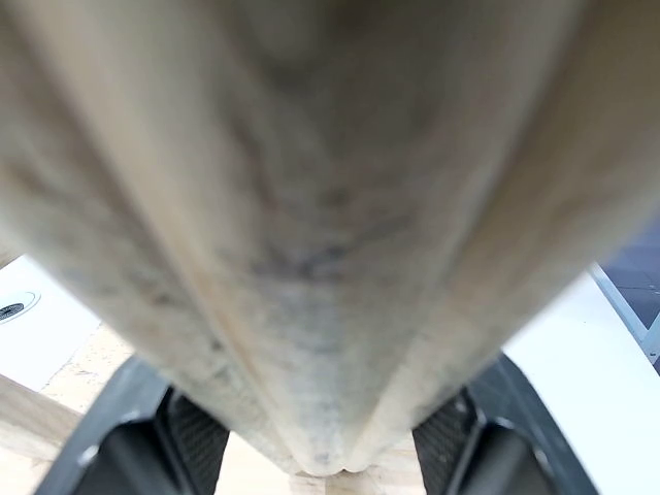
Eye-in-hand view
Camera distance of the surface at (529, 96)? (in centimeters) Depth: 3.1 cm.
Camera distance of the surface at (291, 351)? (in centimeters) Depth: 5.1 cm.
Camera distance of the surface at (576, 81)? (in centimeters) Depth: 3.0 cm.
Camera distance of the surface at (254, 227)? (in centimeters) Depth: 3.7 cm.
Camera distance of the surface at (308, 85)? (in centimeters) Depth: 3.0 cm.
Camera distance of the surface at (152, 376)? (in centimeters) Depth: 5.8 cm.
